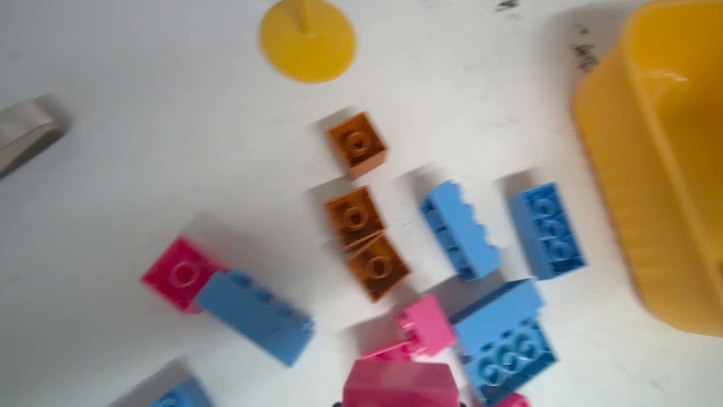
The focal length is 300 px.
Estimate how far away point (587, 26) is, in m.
0.294
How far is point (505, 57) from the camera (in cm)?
26.9
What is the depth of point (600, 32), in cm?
29.5
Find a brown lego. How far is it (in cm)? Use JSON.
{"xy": [377, 266], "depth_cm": 19.5}
